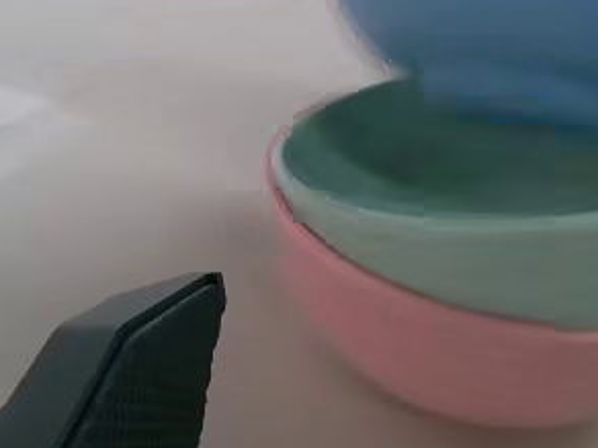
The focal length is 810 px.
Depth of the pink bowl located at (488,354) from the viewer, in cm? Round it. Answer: Estimated at 16 centimeters.
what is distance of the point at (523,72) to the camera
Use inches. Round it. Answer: 7 inches, roughly.
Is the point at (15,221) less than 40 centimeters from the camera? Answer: yes
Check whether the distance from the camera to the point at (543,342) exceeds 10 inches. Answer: no
